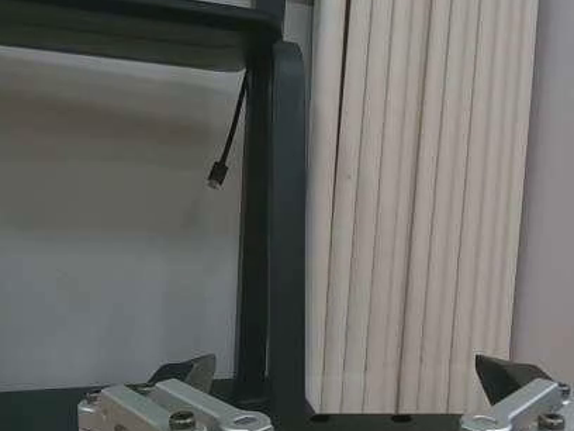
Say the depth of the spot at <376, 102>. Answer: 79.7 cm
What depth does the camera see the spot at <460, 331> at? Answer: 88.0 cm
In this picture, how far from the camera is the spot at <156, 202>? Answer: 86.5 cm
Estimate the real-world distance between the spot at <156, 202> and the spot at <376, 102>. Answer: 36.5 cm
The spot at <325, 240> closer than 60 cm to the lens? True or false? Answer: false
So how far is the spot at <42, 200> from the spot at <101, 276>? Answer: 13.9 cm
